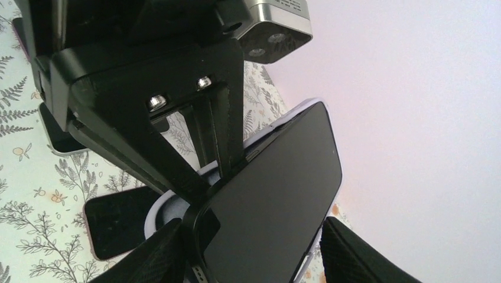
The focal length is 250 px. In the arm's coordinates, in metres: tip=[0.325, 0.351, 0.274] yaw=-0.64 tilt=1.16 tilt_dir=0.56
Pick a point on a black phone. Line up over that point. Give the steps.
Black phone: pixel (115, 211)
Going straight down, the gripper lands at: (241, 238)
Gap right in the image ≈ -0.011 m
Gap up in the image ≈ 0.070 m
Image right, in the arm's axes = (cos(yaw), sin(yaw)) = (cos(-0.64), sin(-0.64)) = (0.802, -0.597)
Image up, in the arm's axes = (-sin(yaw), cos(yaw)) = (0.597, 0.802)
Move = gap right × image right + gap up × image up = -0.011 × (0.802, -0.597) + 0.070 × (0.597, 0.802) = (0.033, 0.063) m
Goal = tip + move = (0.325, 0.351) + (0.033, 0.063) = (0.358, 0.414) m
Length of the move = √(0.033² + 0.063²) = 0.071 m
Lined up to begin with (within 0.02 m)? 0.071 ≥ 0.02, so no
